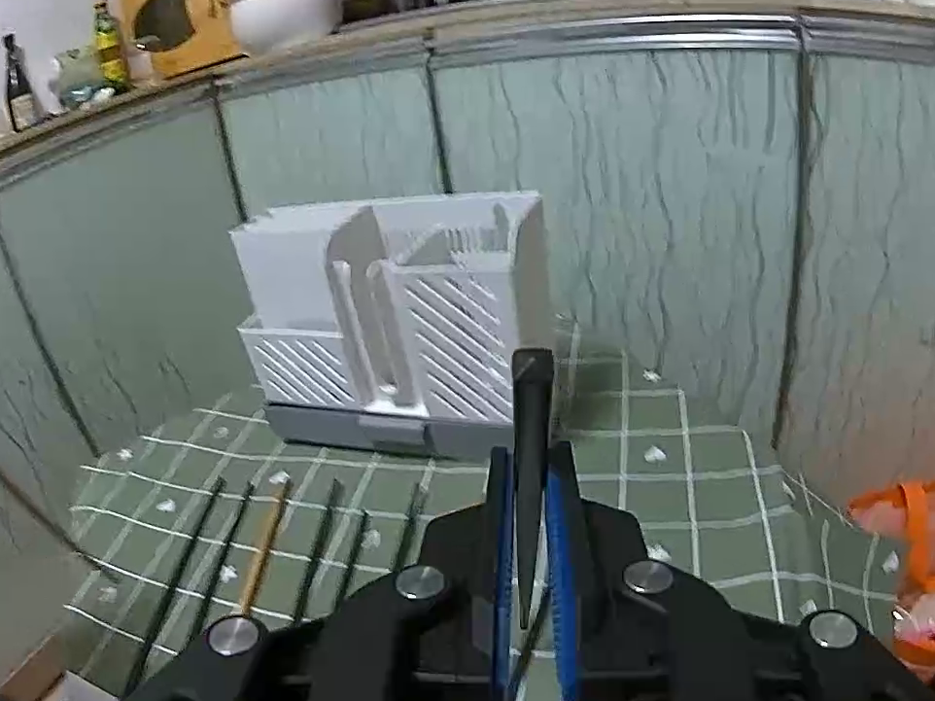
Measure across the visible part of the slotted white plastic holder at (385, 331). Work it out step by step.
True span: about 19.2 cm
Opposite edges: (386, 200), (403, 449)
Apparent span = sqrt((403 - 386)^2 + (449 - 200)^2) = 250 px
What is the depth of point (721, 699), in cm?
5.7
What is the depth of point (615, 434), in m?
0.463
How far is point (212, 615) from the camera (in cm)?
32.5
